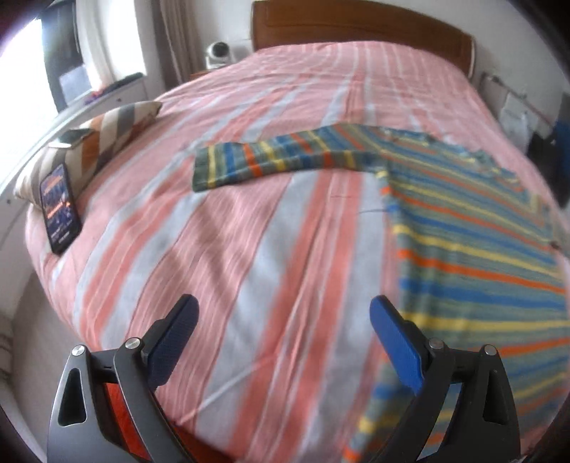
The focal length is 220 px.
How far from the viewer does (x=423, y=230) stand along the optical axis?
0.601 ft

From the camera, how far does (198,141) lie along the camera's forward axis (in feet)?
1.016

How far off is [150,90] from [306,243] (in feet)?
6.970

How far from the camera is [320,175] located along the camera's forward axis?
0.786ft

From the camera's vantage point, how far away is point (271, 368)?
0.127m

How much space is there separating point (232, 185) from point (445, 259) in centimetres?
23.1

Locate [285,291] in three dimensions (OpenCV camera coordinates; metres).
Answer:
(0.001, 0.039, 0.157)

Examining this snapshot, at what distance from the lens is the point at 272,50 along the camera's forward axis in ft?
3.831

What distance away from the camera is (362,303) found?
0.148m

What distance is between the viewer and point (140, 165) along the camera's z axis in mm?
278

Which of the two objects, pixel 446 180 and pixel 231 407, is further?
pixel 446 180

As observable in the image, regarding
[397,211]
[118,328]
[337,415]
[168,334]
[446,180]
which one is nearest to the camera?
[168,334]

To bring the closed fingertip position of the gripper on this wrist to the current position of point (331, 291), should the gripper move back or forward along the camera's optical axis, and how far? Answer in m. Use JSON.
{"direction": "forward", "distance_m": 0.025}

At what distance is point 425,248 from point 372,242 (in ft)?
0.173

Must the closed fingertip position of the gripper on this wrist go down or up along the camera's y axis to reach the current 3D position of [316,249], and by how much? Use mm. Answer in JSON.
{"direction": "up", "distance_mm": 25}

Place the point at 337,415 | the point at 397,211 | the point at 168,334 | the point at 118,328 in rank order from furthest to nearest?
the point at 397,211
the point at 118,328
the point at 337,415
the point at 168,334

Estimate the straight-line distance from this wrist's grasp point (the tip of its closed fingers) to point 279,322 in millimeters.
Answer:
27

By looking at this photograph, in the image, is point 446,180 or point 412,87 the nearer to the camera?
point 446,180

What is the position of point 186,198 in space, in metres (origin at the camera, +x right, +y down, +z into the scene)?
(-0.107, -0.043, 0.223)

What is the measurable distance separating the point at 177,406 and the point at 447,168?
0.427 m

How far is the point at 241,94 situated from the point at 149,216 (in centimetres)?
43.1

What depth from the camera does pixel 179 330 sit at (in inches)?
3.31

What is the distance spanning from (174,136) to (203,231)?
0.258m

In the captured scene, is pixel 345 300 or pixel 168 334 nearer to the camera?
pixel 168 334

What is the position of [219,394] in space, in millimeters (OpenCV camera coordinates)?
(-43, 104, 114)

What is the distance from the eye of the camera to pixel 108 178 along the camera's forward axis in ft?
0.873

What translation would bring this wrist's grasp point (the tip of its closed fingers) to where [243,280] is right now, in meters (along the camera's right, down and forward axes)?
(-0.030, -0.002, 0.032)
